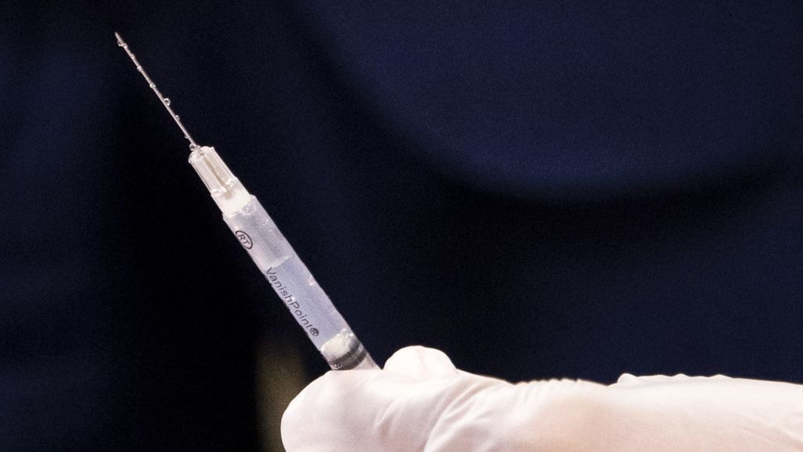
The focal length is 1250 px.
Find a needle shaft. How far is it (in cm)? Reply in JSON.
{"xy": [156, 90], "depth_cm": 22.5}
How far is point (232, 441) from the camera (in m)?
0.264
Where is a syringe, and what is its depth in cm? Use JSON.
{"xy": [271, 251], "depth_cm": 22.5}
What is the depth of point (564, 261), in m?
0.270
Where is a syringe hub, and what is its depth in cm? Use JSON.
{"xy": [219, 179], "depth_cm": 22.1}
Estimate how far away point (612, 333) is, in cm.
27.4
